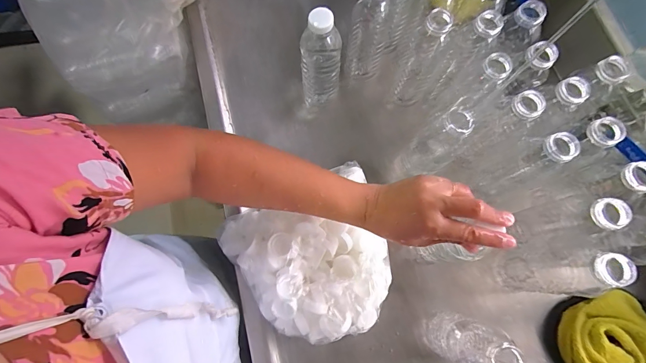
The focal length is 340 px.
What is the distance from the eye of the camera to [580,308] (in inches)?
19.16

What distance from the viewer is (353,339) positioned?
1.547 ft

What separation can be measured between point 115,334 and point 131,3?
0.457m

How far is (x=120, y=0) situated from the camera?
1.490 ft

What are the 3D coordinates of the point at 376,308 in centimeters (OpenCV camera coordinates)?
(6.7, 16.0, 43.4)

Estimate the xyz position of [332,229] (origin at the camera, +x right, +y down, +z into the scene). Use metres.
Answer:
(0.011, 0.063, 0.449)

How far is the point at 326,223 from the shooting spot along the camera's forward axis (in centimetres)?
45.0

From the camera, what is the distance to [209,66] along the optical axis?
60.2 cm

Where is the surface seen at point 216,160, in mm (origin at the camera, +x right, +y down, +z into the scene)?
(-112, -22, 348)

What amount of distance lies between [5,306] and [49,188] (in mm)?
74

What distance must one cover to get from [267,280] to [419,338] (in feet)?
0.747

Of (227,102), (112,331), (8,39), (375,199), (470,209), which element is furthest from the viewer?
(8,39)

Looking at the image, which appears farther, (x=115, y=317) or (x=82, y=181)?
(x=82, y=181)

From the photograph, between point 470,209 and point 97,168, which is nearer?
point 97,168

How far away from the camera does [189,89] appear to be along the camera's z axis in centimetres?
63.6

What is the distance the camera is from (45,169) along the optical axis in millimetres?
209

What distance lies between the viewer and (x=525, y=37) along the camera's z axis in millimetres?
458

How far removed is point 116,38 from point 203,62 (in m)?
0.148

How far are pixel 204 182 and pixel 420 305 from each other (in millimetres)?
348

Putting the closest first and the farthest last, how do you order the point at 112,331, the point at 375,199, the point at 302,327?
the point at 112,331 < the point at 375,199 < the point at 302,327

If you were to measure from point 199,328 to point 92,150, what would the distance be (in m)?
0.178

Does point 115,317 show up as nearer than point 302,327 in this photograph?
Yes

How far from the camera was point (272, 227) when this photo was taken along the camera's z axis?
0.444m
